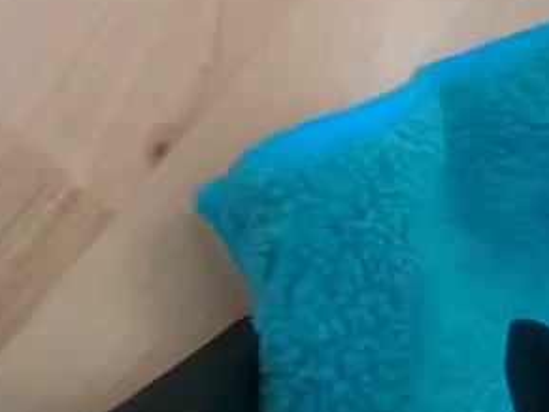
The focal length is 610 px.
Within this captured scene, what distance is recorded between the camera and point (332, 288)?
0.095 m

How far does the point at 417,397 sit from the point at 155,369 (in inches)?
1.68

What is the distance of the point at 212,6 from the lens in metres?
0.124

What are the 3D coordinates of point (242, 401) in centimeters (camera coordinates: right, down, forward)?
(-0.4, 2.7, 8.4)

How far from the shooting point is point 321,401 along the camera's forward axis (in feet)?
0.298

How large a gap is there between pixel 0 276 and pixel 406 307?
0.062 m

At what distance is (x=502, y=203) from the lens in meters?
0.117

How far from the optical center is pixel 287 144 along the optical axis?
0.329ft

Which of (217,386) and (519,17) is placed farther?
(519,17)

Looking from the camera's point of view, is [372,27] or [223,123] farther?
[372,27]

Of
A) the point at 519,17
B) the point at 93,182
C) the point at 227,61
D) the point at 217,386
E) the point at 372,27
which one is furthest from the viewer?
the point at 519,17

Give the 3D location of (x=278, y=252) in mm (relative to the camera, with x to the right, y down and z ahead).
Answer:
(1, 7, 93)

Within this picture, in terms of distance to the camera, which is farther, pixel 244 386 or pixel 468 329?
pixel 468 329

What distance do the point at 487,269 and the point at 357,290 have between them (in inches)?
1.28

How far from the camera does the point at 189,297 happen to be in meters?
0.102

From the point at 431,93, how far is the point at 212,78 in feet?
0.138

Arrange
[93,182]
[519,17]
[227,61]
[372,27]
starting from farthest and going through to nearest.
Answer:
[519,17], [372,27], [227,61], [93,182]

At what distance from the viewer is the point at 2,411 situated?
0.081 meters

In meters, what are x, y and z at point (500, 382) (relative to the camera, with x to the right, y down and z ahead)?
(0.033, 0.026, 0.086)

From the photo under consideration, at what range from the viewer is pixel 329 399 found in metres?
0.091

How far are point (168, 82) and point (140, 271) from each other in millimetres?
35

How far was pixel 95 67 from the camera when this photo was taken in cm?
10.7
